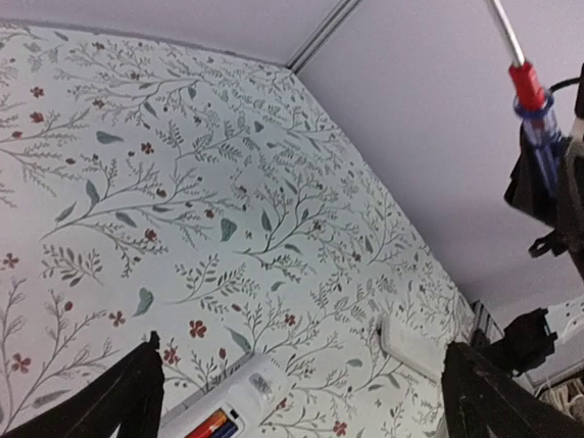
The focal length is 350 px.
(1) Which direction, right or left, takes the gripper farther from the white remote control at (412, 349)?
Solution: left
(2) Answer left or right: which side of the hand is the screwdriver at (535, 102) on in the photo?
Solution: right
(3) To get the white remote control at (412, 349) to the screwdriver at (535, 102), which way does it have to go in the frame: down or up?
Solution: up
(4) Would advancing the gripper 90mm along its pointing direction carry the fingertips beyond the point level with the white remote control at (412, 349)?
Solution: no
